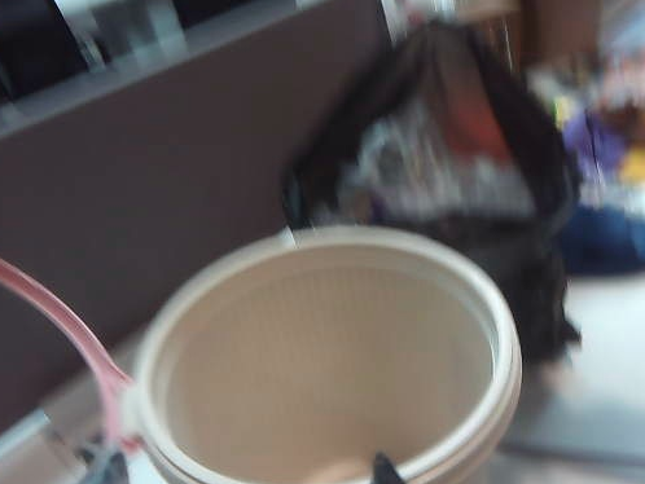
1. Find the real distance, not the image one, between the surface at (608, 306) and the black garbage bag at (448, 175). Answer in cm. No need to be exact. Answer in a sentence.
The straight-line distance between the surface at (608, 306) and the black garbage bag at (448, 175) is 32 cm.
2. i need the depth for the black garbage bag at (448, 175)
Answer in cm. No need to be exact. Answer in a sentence.
Relative to the camera, the black garbage bag at (448, 175) sits at a depth of 58 cm.
3. Which is closer to where the photo was taken from, the surface at (352, 196) or the trash can at (325, 369)? Answer in a sentence.
Comparing the surface at (352, 196) and the trash can at (325, 369), the smaller distance from the camera belongs to the trash can at (325, 369).
4. I want to know how far the surface at (337, 212) is from the trash can at (325, 369). Answer in cm. No need to be exact. Answer in a sentence.
The vector from the surface at (337, 212) to the trash can at (325, 369) has a length of 18 cm.
5. Could you estimate how far the surface at (1, 432) is from the camera (cm)? No need to be exact. Answer in a sentence.
From the look of it, the surface at (1, 432) is 68 cm from the camera.
6. Compute the depth of the surface at (560, 241) in camera coordinates. Answer in cm. No need to be exact. Answer in a sentence.
The surface at (560, 241) sits 79 cm from the camera.
7. How far is the surface at (1, 432) located from the surface at (106, 190) (cm)? No need to be exact. Answer in a sentence.
Measured in 3D, the distance from the surface at (1, 432) to the surface at (106, 190) is 31 cm.
